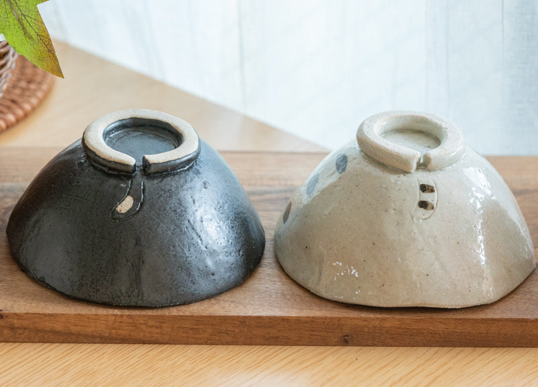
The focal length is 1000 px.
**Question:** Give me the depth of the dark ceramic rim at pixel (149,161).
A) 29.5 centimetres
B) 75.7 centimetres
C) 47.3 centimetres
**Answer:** C)

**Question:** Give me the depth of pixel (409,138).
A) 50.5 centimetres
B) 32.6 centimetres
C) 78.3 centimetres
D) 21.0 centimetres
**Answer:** A)

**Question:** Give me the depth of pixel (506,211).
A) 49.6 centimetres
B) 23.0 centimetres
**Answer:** A)

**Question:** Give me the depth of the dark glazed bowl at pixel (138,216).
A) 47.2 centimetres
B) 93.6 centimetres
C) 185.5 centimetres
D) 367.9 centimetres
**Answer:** A)

